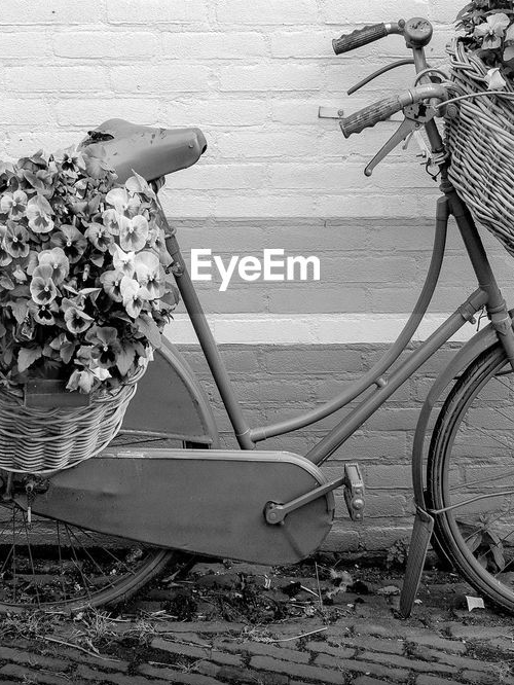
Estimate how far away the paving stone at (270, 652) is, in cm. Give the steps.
Opposite edges: (221, 643), (310, 659)
True size: about 26.1 cm
Size in pixels = sqrt((310 - 221)^2 + (659 - 643)^2) = 90 px
Focal length: about 1140 px
Depth = focal length * true size / size in pixels = 1140 * 26.1 / 90 = 330.6 cm
